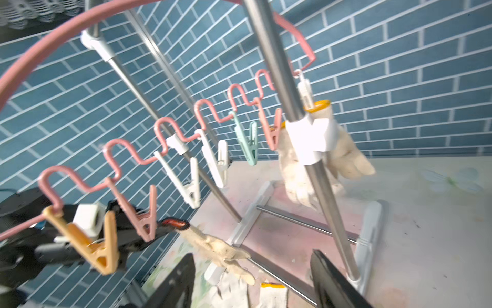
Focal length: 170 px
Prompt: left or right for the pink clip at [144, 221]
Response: Left.

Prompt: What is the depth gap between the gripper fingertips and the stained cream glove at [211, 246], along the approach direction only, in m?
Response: 0.159 m.

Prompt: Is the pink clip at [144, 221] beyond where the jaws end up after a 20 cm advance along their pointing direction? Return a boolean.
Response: False

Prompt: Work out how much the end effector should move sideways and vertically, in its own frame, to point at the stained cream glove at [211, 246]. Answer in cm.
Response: Left: 7.2 cm / down: 19.3 cm.

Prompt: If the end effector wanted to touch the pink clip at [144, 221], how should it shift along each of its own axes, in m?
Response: Left: 0.163 m / down: 0.112 m / forward: 0.135 m.

